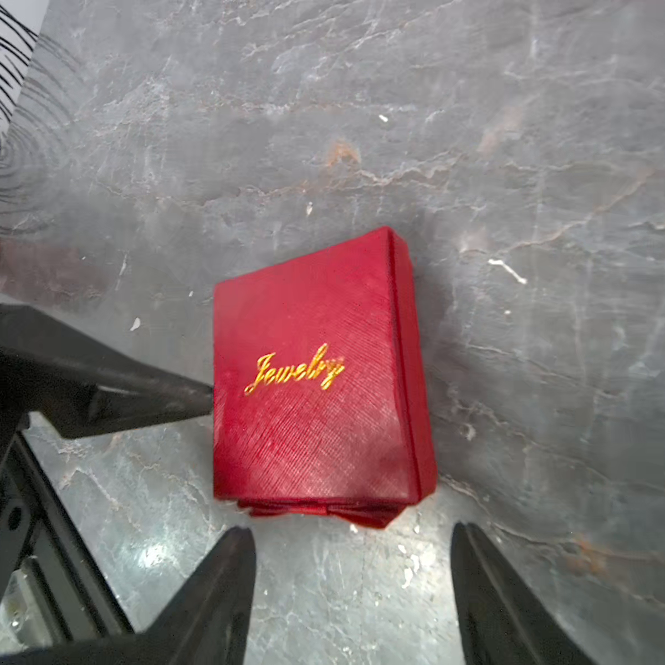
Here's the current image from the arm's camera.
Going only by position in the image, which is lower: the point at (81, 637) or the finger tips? The point at (81, 637)
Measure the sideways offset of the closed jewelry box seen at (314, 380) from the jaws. Left: 14 mm
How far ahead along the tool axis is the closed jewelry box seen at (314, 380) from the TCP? 47 mm
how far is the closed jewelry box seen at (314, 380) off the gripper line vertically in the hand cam Up: 15 mm
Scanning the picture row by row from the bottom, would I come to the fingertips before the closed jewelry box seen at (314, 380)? Yes
